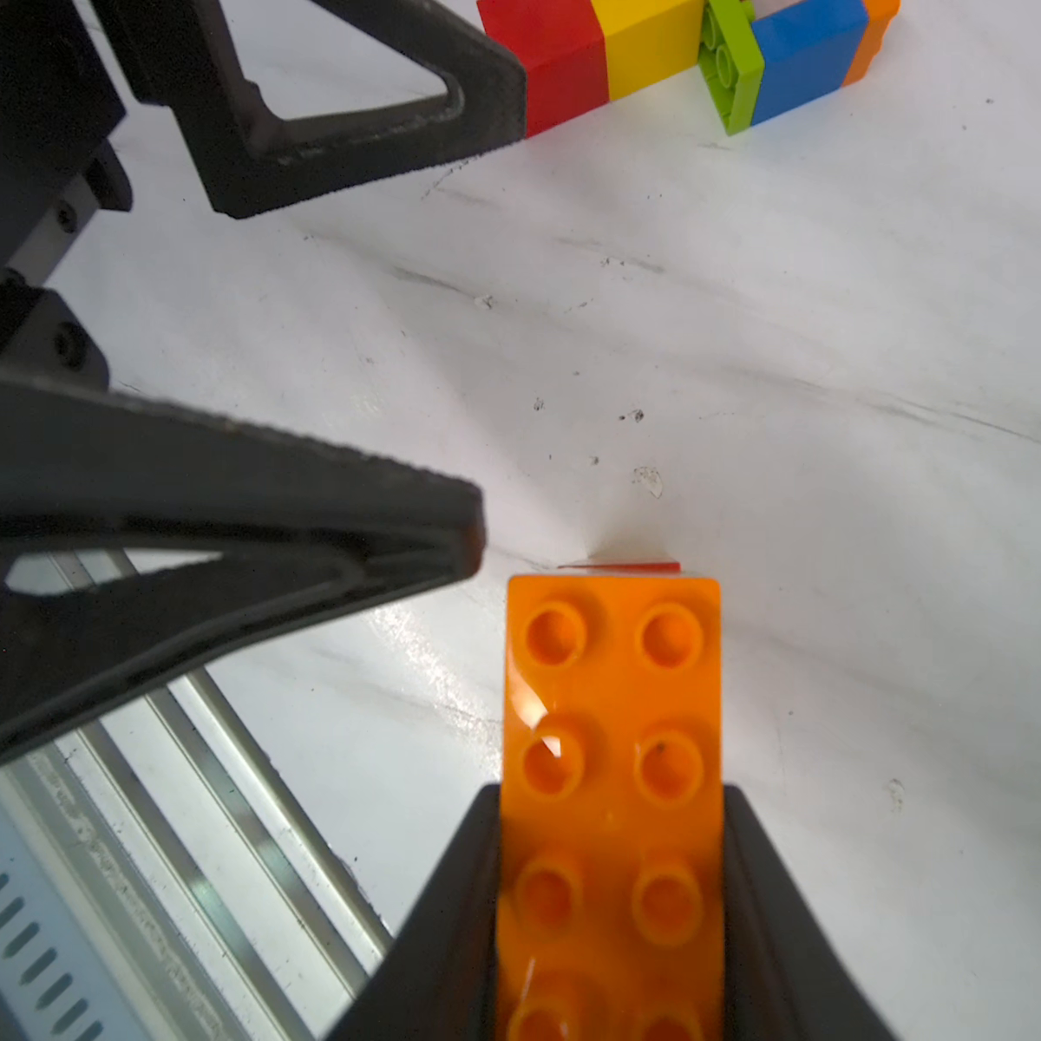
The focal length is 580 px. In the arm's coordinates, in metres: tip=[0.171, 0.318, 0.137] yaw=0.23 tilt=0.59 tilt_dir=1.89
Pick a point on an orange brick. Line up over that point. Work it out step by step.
Orange brick: at (610, 687)
Going straight down, the gripper lands at: (611, 831)
Gap right in the picture ≈ 0.001 m
Gap up in the picture ≈ 0.025 m
Picture right, in the arm's axes = (cos(yaw), sin(yaw)) = (cos(0.23), sin(0.23)) = (0.974, 0.228)
Picture up, in the arm's axes = (-sin(yaw), cos(yaw)) = (-0.228, 0.974)
Move = gap right × picture right + gap up × picture up = 0.001 × (0.974, 0.228) + 0.025 × (-0.228, 0.974) = (-0.005, 0.025) m
Goal = tip + move = (0.171, 0.318) + (-0.005, 0.025) = (0.166, 0.343) m
Distance to move = √((-0.005)² + 0.025²) = 0.025 m
Already lined up (within 0.02 m)? 0.025 ≥ 0.02, so no
